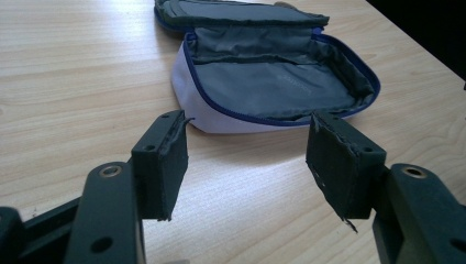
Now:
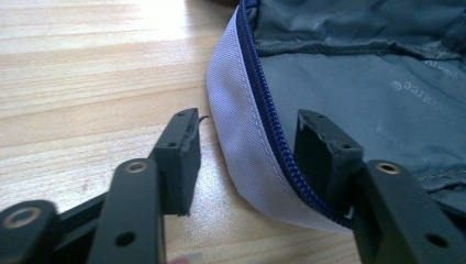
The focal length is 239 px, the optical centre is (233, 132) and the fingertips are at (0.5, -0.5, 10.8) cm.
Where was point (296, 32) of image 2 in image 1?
[220, 52]
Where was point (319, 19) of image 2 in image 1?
[231, 44]
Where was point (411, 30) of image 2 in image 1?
[287, 49]
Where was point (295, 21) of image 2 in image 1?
[218, 46]
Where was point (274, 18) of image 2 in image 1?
[206, 44]
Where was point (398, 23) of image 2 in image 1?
[278, 46]
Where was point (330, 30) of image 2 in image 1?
[239, 50]
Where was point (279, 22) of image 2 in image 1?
[209, 47]
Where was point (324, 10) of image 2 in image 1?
[234, 40]
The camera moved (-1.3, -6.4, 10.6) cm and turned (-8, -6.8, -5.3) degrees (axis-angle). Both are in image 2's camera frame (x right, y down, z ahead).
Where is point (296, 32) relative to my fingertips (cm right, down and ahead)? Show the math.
Match in image 1: (220, 52)
Lens distortion: small
Corrected for the turn = (220, 52) rotated by (8, 6.8, 5.3) degrees = (258, 13)
Shift in x = 258 − 296 = -38 px
Pixels from centre = 258 − 233 = 25 px
Depth = (focal length × move right − pixels from centre × move ahead) ÷ shift = (239 × (-1.3) − 25 × 10.6) ÷ (-38) = (-310.7 − 265) ÷ (-38) = -575.7 ÷ (-38) = 15.2 cm
Right of the camera = (x − centre x) × depth ÷ focal length = (296 − 233) × 15.2 ÷ 239 = 4.0 cm
Down from the camera = (y − centre y) × depth ÷ focal length = (32 − 132) × 15.2 ÷ 239 = -6.4 cm
Offset = (right, down, depth) − fingertips = (4.0, -6.4, 15.2) − (0.5, -0.5, 10.8) = (3.5, -5.9, 4.4) cm
Would the fingertips close on that exact spot? no
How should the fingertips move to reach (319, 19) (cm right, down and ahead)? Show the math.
Match in image 1: (231, 44)
Lens distortion: small
Corrected for the turn = (231, 44) rotated by (8, 6.8, 5.3) degrees = (271, 4)
Shift in x = 271 − 319 = -48 px
Pixels from centre = 271 − 233 = 38 px
Depth = (focal length × move right − pixels from centre × move ahead) ÷ shift = (239 × (-1.3) − 38 × 10.6) ÷ (-48) = (-310.7 − 402.8) ÷ (-48) = -713.5 ÷ (-48) = 14.9 cm
Right of the camera = (x − centre x) × depth ÷ focal length = (319 − 233) × 14.9 ÷ 239 = 5.4 cm
Down from the camera = (y − centre y) × depth ÷ focal length = (19 − 132) × 14.9 ÷ 239 = -7.0 cm
Offset = (right, down, depth) − fingertips = (5.4, -7.0, 14.9) − (0.5, -0.5, 10.8) = (4.9, -6.5, 4.1) cm
Would the fingertips close on that exact spot? no
